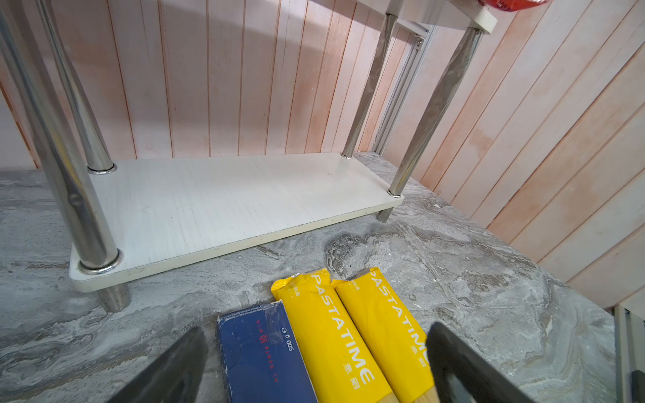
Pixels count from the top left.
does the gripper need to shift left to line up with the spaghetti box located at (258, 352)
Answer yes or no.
Yes.
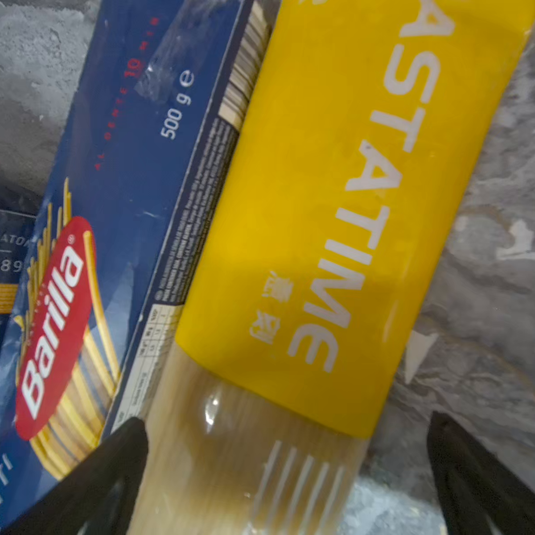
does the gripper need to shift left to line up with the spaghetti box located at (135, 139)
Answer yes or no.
Yes.
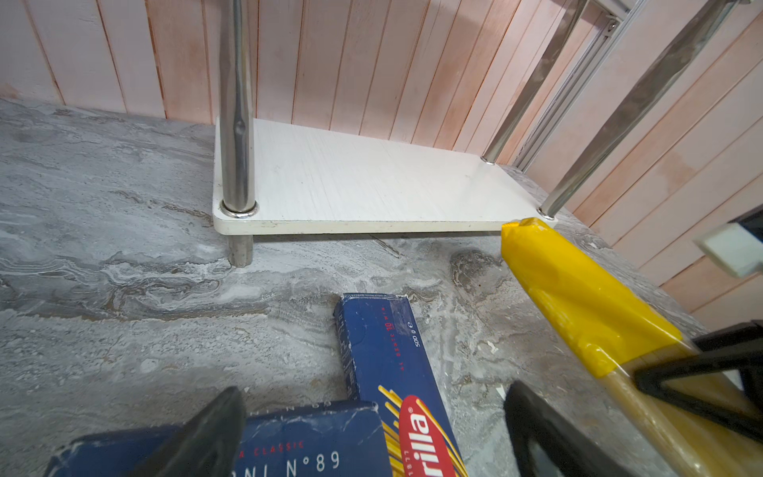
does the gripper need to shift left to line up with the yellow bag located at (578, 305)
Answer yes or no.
No.
